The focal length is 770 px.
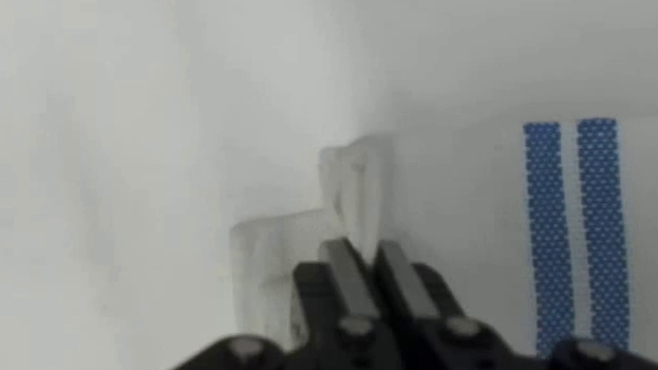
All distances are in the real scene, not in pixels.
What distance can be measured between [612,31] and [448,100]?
0.153 feet

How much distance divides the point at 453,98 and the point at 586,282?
0.062 meters

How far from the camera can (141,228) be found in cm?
24.2

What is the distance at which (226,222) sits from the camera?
240 millimetres

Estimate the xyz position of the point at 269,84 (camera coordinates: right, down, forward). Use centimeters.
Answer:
(-1.9, -3.1, 23.9)

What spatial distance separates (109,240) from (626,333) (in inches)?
6.03

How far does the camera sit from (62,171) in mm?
245

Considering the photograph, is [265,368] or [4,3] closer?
[265,368]

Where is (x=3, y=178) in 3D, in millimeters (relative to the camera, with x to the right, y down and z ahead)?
(-109, -2, 248)

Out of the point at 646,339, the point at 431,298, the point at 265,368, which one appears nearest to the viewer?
the point at 265,368

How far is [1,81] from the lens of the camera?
0.812ft

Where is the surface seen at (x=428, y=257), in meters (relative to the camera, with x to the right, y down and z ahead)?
(0.027, 0.021, 0.225)

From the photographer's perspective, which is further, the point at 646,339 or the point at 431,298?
the point at 646,339

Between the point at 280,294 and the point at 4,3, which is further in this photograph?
the point at 4,3

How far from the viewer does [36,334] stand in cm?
24.6

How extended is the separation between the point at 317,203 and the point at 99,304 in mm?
78

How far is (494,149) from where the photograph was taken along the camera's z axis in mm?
226

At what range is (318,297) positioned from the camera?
0.504ft

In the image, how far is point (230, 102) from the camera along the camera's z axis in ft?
0.787

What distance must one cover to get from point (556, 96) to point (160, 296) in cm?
13.1

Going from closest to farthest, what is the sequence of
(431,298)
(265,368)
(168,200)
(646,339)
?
1. (265,368)
2. (431,298)
3. (646,339)
4. (168,200)

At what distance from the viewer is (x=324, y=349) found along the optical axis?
12.5 centimetres
